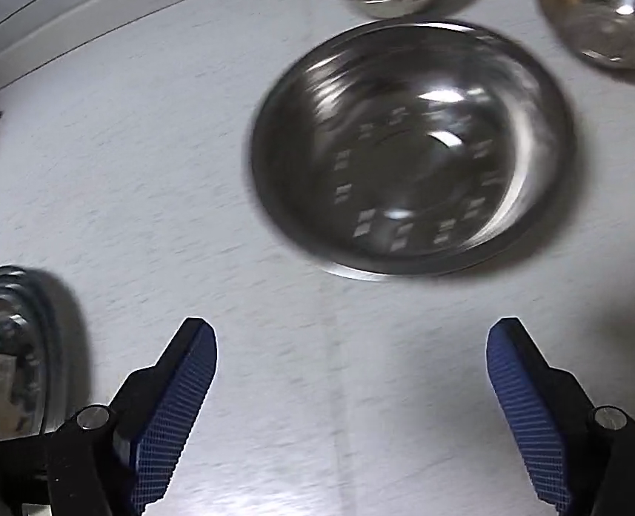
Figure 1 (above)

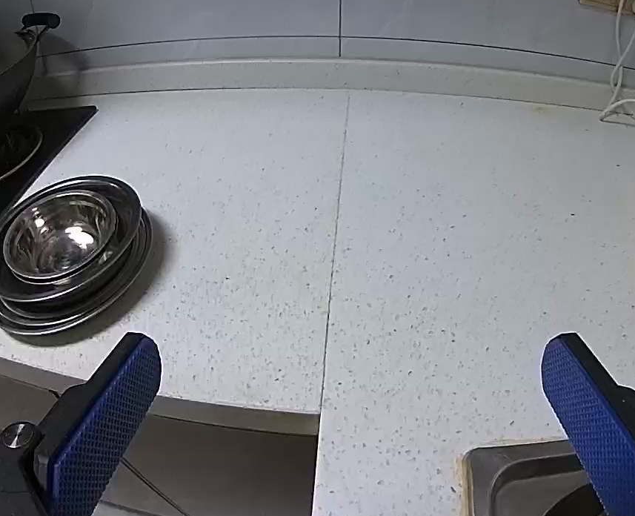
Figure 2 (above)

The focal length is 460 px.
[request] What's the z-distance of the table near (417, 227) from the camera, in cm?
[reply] 49.2 centimetres
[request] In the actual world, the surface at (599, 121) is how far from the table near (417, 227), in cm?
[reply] 47.6 centimetres
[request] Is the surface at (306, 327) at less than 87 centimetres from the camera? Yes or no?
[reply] yes
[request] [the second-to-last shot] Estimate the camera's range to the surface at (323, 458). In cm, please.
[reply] 21.7 centimetres
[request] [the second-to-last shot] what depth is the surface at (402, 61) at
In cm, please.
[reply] 27.9 centimetres
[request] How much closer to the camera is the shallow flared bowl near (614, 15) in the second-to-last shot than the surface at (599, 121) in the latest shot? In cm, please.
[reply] 40.7 centimetres
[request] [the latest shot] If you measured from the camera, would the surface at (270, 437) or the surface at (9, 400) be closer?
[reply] the surface at (270, 437)
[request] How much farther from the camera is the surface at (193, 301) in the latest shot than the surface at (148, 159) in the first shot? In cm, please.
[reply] 9.5 centimetres
